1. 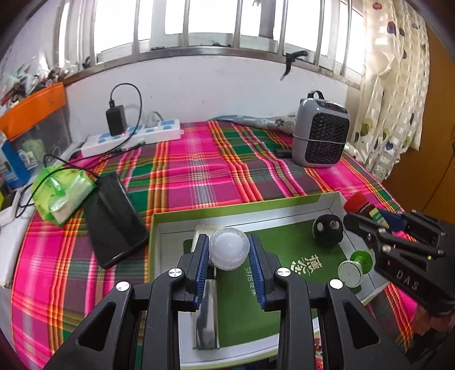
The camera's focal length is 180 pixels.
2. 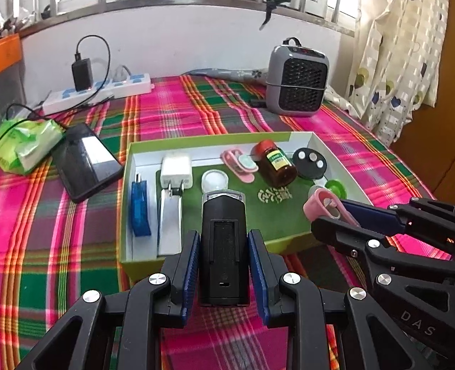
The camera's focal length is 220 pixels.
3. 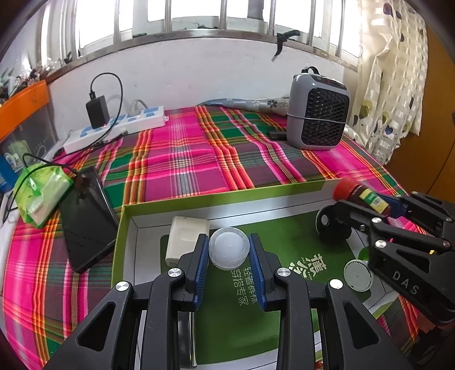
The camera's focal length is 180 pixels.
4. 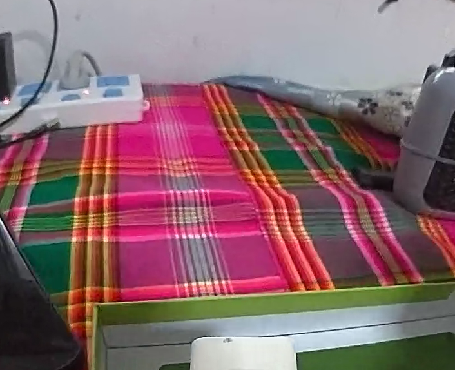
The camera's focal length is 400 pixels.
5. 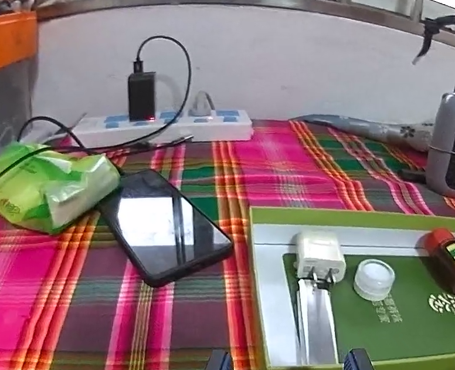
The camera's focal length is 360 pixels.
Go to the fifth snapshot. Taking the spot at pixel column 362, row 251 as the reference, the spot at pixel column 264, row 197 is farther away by 3.0 inches.
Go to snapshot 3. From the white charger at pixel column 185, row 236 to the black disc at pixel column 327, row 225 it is 5.2 inches.
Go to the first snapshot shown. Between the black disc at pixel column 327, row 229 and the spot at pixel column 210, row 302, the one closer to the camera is the spot at pixel column 210, row 302.
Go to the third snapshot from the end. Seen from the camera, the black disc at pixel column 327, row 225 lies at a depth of 5.9 inches.
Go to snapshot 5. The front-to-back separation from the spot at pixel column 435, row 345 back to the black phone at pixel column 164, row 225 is 4.1 inches.
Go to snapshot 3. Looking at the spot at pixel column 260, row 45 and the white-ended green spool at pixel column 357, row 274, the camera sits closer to the white-ended green spool at pixel column 357, row 274.
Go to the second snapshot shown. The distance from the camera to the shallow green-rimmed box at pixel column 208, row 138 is 9.9 inches.
